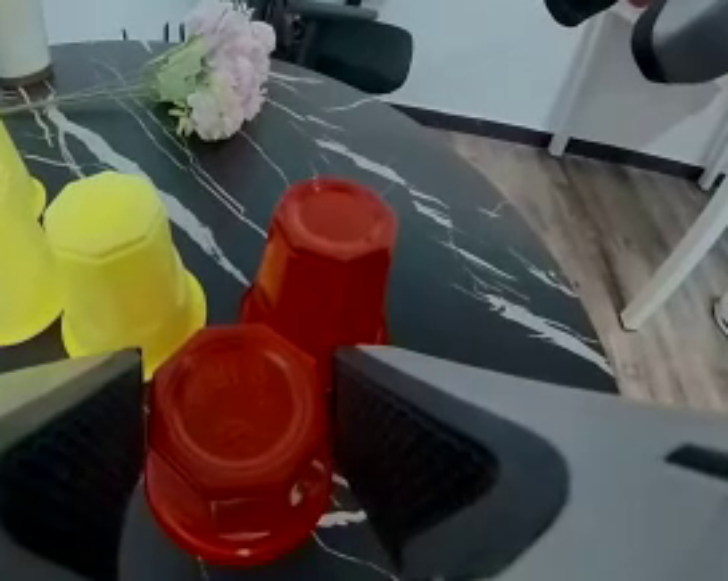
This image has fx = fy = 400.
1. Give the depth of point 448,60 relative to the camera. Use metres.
1.515m
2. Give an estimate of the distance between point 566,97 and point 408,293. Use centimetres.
183.3cm
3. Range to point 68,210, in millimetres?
123mm
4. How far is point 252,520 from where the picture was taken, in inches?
4.9in
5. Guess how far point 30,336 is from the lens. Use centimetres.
16.4cm
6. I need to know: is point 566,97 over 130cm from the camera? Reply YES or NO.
YES
